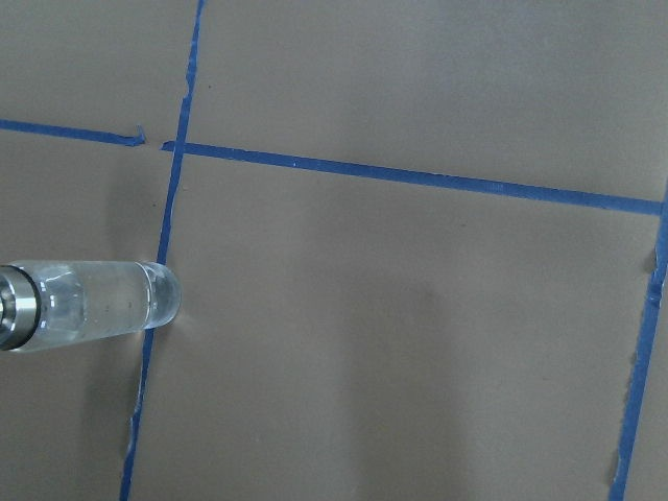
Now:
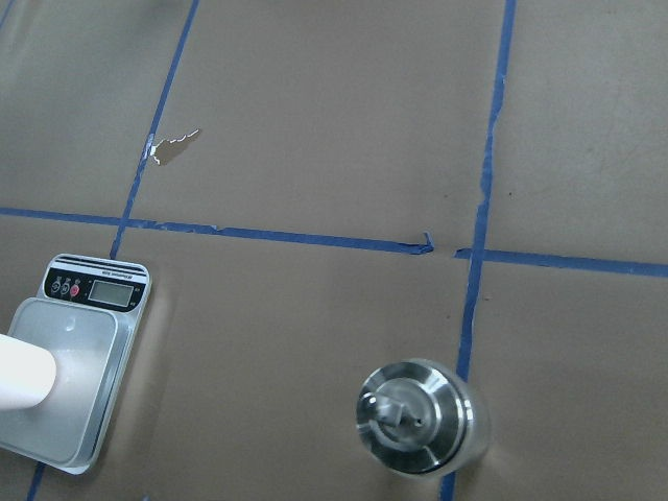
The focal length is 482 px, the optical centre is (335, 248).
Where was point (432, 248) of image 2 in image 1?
[143, 141]
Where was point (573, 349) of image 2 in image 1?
[245, 233]
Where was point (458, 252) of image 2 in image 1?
[164, 144]
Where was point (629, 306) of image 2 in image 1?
[290, 196]
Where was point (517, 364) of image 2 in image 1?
[203, 246]
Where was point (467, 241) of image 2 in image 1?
[172, 134]
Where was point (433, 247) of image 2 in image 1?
[144, 140]
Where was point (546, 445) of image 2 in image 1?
[219, 310]
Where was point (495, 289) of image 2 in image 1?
[191, 180]
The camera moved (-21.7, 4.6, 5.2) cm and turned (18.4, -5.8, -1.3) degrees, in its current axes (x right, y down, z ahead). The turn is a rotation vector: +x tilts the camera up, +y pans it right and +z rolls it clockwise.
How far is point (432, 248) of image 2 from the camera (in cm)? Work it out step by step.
Match in image 1: (143, 141)
Lens distortion: small
With the camera's turn undone = (143, 141) rotated by (-18.4, 5.8, 1.3) degrees = (202, 295)
Shift in x = 202 - 432 = -230 px
Pixels from centre = 202 - 335 = -133 px
Depth = (focal length * move right - pixels from centre * move ahead) / shift = (482 * (-21.7) - (-133) * 5.2) / (-230) = (-10459.4 - (-691.6)) / (-230) = -9767.8 / (-230) = 42.5 cm
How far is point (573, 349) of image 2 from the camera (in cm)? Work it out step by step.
Match in image 1: (245, 233)
Lens distortion: small
With the camera's turn undone = (245, 233) rotated by (-18.4, 5.8, 1.3) degrees = (291, 389)
Shift in x = 291 - 573 = -282 px
Pixels from centre = 291 - 335 = -44 px
Depth = (focal length * move right - pixels from centre * move ahead) / shift = (482 * (-21.7) - (-44) * 5.2) / (-282) = (-10459.4 - (-228.8)) / (-282) = -10230.6 / (-282) = 36.3 cm
